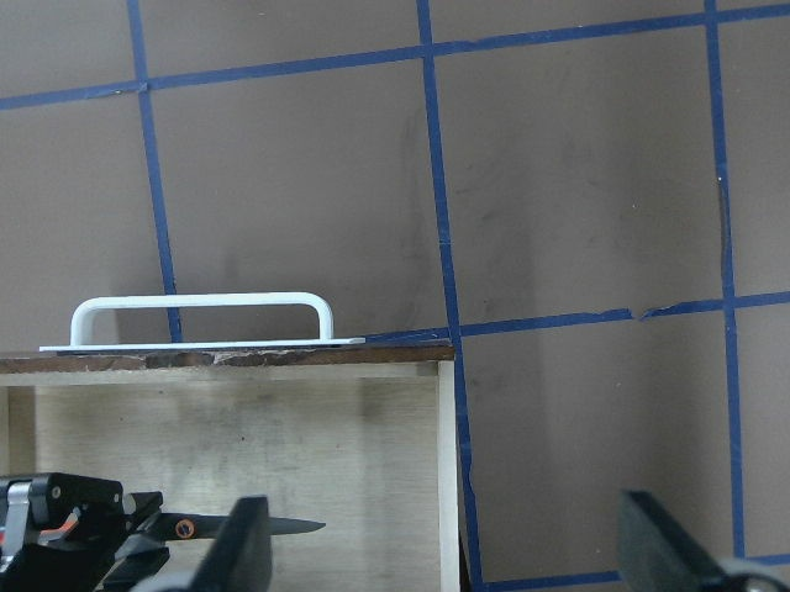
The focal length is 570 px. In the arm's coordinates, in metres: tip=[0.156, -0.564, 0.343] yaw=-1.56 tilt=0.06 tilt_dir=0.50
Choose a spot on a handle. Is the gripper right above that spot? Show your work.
Handle: pixel (87, 311)
Going straight down, the gripper lands at: (427, 379)
Offset right in the picture ~ -0.219 m
Offset up in the picture ~ 0.044 m
Picture right, in the arm's axes = (cos(yaw), sin(yaw)) = (cos(-1.56), sin(-1.56)) = (0.011, -1.000)
Picture up, in the arm's axes = (-sin(yaw), cos(yaw)) = (1.000, 0.011)
Move = offset right * picture right + offset up * picture up = -0.219 * (0.011, -1.000) + 0.044 * (1.000, 0.011) = (0.042, 0.219) m
Goal = tip + move = (0.156, -0.564) + (0.042, 0.219) = (0.198, -0.345) m
Length of the move = sqrt(0.042**2 + 0.219**2) = 0.223 m
Lined up (within 0.02 m)? 0.223 >= 0.02, so no
